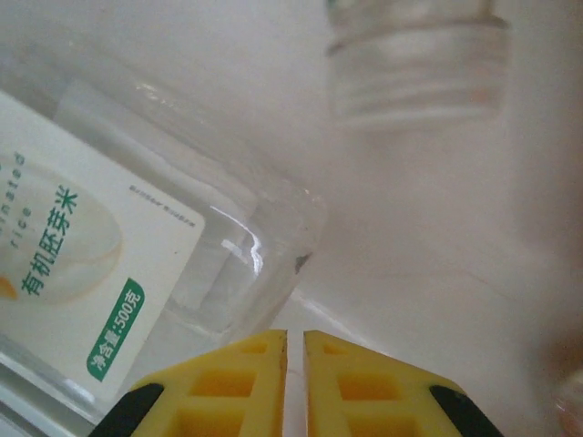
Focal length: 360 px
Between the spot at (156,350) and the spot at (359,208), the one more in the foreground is the spot at (359,208).
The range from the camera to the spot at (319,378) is 6.6 cm.
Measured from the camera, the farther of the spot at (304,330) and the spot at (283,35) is the spot at (304,330).
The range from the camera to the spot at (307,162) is 12.4 cm.
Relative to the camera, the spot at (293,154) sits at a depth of 12.4 cm.
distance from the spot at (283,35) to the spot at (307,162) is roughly 4.2 cm
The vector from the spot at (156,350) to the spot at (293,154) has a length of 10.3 cm.
